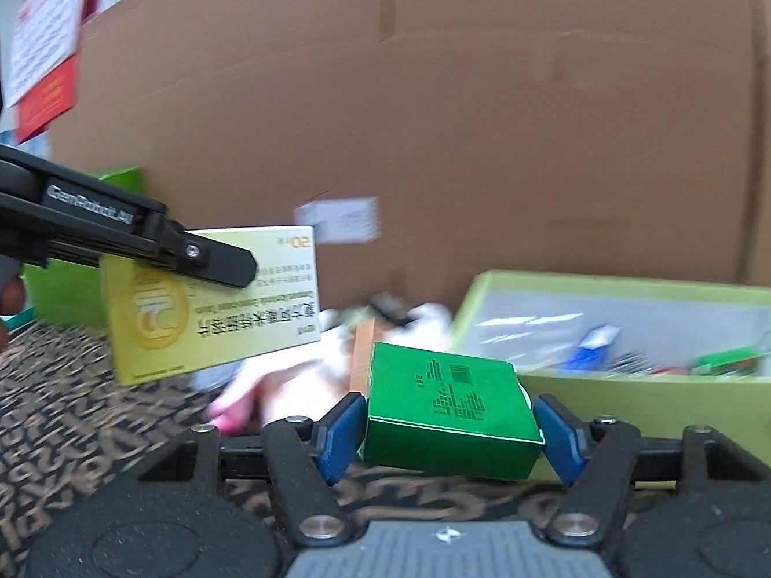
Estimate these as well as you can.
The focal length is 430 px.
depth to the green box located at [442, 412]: 0.120 metres
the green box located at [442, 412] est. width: 0.050 metres
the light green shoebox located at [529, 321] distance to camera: 0.390 metres
